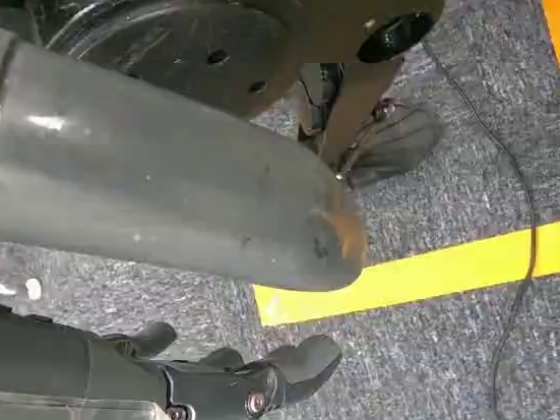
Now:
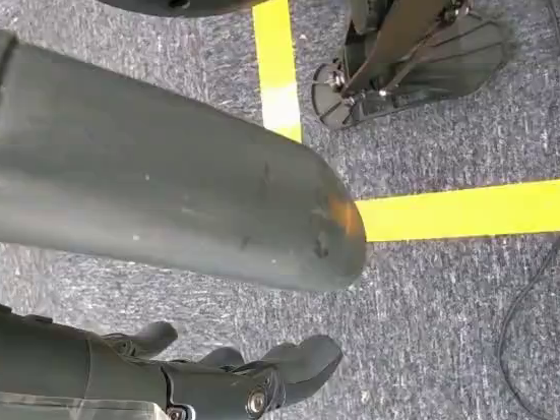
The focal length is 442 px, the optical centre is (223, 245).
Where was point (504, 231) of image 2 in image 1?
[471, 286]
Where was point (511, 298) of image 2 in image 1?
[492, 349]
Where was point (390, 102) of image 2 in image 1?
[347, 184]
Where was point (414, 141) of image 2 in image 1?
[374, 215]
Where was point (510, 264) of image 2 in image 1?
[483, 317]
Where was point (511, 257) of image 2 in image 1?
[483, 310]
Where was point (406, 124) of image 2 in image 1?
[364, 201]
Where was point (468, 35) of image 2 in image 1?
[402, 121]
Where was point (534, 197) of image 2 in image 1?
[489, 252]
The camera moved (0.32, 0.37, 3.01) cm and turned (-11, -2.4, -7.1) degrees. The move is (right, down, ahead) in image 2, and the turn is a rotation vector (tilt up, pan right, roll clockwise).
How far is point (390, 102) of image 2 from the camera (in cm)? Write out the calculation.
Same point in image 1: (347, 184)
Lens distortion: small
Without the rotation = (347, 184) rotated by (11, 2.4, 7.1) degrees = (386, 111)
Shift in y = 111 − 102 = 9 px, too small to triangulate
Depth by eye ≈ 57.4 cm
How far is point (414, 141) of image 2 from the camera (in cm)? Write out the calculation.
Same point in image 1: (374, 215)
Lens distortion: small
Without the rotation = (374, 215) rotated by (11, 2.4, 7.1) degrees = (408, 148)
Shift in y = 148 − 141 = 7 px, too small to triangulate
Depth by eye ≈ 58.1 cm
